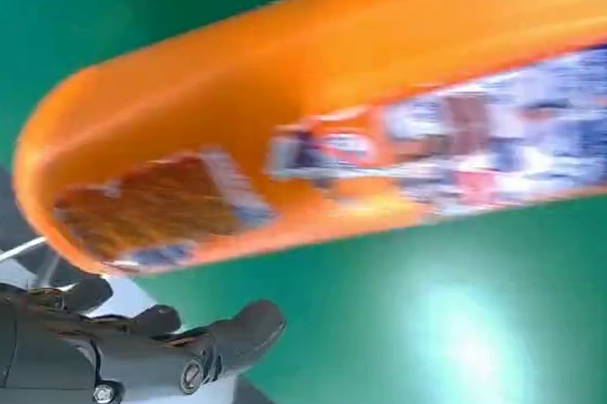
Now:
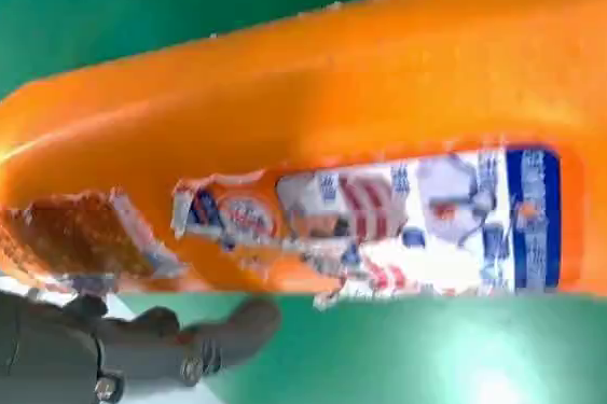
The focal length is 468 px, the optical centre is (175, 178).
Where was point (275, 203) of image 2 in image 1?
[377, 133]
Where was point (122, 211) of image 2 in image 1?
[214, 167]
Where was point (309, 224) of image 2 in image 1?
[411, 149]
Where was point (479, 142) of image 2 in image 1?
[565, 48]
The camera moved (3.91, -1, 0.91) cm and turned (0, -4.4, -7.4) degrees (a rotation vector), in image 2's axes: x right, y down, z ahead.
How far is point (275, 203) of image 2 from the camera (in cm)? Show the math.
Match in image 1: (377, 133)
Lens distortion: small
With the camera's turn undone = (377, 133) rotated by (0, 4.4, 7.4) degrees = (425, 161)
Parallax in x = 425 - 275 = 150 px
Pixels from centre = 425 - 175 = 250 px
Depth = (focal length * move right - pixels from centre * move ahead) / parallax = (468 * 3.91 - 250 * 0.91) / 150 = (1829.88 - 227.5) / 150 = 1602.38 / 150 = 10.7 cm
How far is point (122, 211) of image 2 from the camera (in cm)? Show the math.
Match in image 1: (214, 167)
Lens distortion: small
With the camera's turn undone = (214, 167) rotated by (0, 4.4, 7.4) degrees = (252, 174)
Parallax in x = 252 - 122 = 130 px
Pixels from centre = 252 - 175 = 77 px
Depth = (focal length * move right - pixels from centre * move ahead) / parallax = (468 * 3.91 - 77 * 0.91) / 130 = (1829.88 - 70.07) / 130 = 1759.81 / 130 = 13.5 cm
